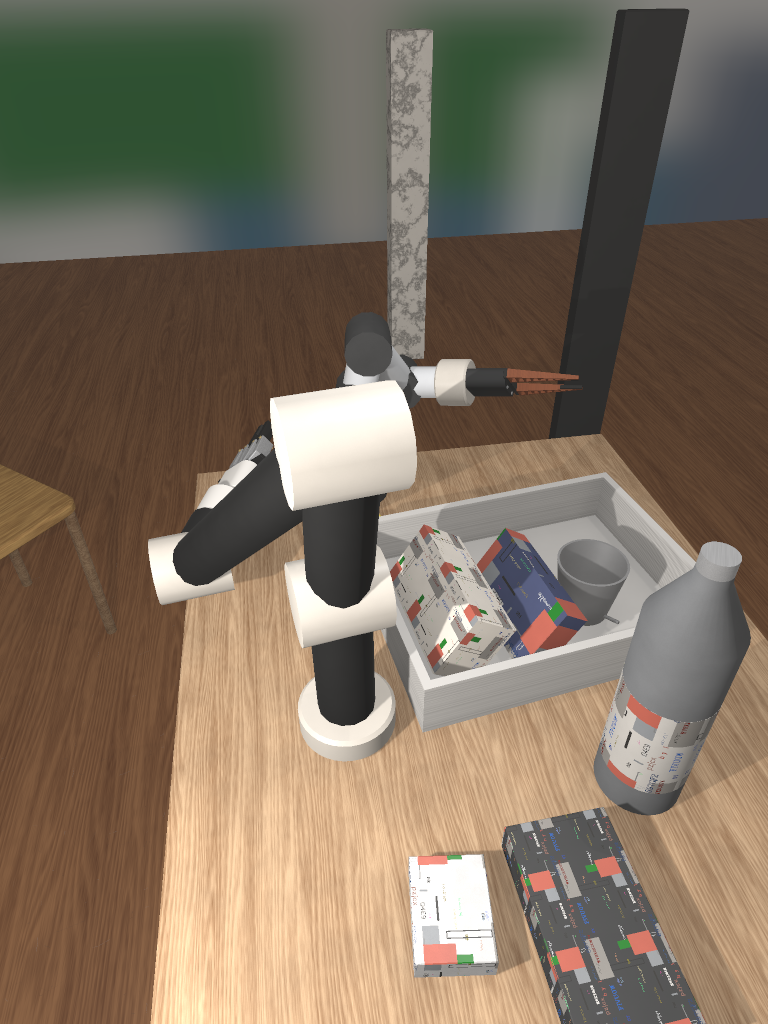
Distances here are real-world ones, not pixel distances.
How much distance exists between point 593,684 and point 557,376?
0.443 metres

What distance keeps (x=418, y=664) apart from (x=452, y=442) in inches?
81.79

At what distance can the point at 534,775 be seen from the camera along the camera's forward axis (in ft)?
2.396

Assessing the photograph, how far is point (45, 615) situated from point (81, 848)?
0.773m

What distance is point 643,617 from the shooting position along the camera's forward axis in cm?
59.0

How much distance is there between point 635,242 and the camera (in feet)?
6.808

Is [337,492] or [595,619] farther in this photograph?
[595,619]

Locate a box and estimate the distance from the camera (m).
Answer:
(529, 596), 0.832 m

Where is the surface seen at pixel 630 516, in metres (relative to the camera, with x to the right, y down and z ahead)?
(0.353, 0.006, 0.986)

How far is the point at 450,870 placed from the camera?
625 millimetres

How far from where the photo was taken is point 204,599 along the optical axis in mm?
944

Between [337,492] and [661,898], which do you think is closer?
[337,492]

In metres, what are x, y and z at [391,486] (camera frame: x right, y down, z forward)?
(0.005, -0.019, 0.501)

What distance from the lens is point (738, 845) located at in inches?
26.35

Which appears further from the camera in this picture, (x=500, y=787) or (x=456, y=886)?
(x=500, y=787)

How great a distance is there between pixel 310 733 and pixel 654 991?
0.378 meters

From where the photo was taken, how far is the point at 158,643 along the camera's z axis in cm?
194.0

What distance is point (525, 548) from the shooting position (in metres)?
0.880
